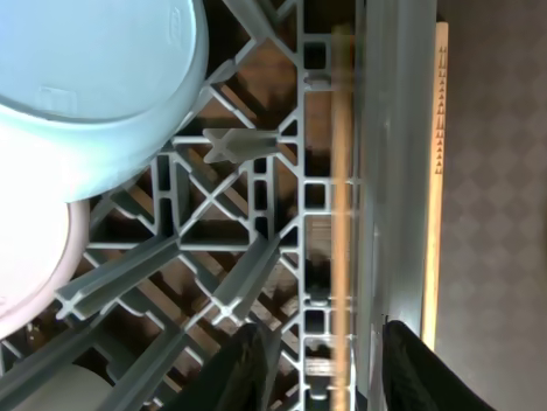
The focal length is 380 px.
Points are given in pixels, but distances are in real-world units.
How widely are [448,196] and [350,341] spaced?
92mm

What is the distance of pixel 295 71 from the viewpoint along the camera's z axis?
18.7 centimetres

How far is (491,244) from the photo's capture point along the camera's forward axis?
190 millimetres

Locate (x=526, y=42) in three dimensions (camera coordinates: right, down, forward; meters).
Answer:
(0.123, -0.080, 0.171)

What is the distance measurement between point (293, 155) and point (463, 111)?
3.49 inches

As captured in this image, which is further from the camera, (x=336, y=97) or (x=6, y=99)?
(x=336, y=97)

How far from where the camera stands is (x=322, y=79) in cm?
17.8

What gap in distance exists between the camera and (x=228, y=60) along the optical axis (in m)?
0.18

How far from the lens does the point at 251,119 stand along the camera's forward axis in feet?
0.63

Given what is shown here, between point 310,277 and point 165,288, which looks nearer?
point 310,277

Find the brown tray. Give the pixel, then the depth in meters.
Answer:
(499, 115), 0.179 meters

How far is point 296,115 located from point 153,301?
0.13 m

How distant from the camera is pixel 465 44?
176 mm

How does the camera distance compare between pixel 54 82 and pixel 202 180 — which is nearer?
pixel 54 82

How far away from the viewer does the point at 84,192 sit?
0.465 ft

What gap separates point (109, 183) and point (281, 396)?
152 millimetres

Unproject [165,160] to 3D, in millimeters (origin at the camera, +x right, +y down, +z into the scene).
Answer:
(-54, -23, 199)

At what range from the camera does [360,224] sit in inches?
6.89
